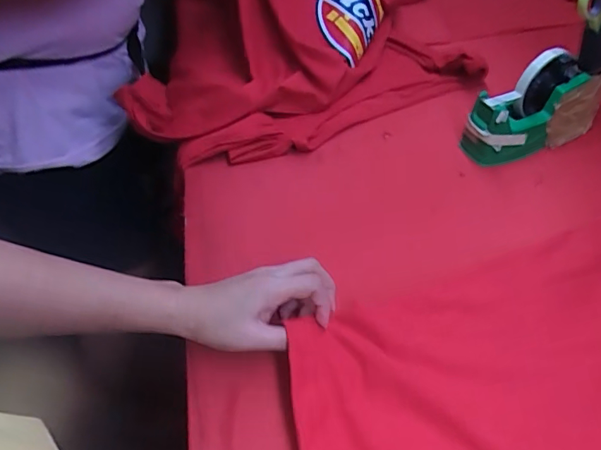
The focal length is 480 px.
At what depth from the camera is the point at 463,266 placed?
0.47 m

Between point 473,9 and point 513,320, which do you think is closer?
point 513,320

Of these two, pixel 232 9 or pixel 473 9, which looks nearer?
pixel 232 9

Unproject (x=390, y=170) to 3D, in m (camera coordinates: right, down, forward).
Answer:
(0.107, -0.063, 0.566)

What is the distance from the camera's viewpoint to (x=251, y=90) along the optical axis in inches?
25.46

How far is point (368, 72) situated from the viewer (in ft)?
2.22

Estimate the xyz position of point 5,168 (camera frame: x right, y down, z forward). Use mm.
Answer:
(-377, -72, 666)

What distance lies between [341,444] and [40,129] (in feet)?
1.76

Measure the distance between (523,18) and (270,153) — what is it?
0.60m

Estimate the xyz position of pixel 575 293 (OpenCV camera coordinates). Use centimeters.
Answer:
(24.5, 6.1, 41.0)

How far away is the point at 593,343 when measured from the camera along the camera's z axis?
1.225 feet

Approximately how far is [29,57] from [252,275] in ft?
1.35

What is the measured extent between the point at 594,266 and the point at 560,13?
648 mm

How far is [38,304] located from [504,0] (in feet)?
2.88

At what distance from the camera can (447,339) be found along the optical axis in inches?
16.07

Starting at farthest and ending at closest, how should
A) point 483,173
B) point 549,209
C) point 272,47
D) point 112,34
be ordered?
1. point 272,47
2. point 112,34
3. point 483,173
4. point 549,209

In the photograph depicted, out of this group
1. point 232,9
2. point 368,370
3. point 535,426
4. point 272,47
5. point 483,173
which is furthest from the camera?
point 272,47

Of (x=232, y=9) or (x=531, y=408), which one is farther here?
(x=232, y=9)

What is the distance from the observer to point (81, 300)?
385mm

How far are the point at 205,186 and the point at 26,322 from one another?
0.26 m

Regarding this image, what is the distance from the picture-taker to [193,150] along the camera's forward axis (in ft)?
2.04

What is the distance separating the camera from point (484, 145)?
544 millimetres

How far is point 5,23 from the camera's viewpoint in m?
0.52
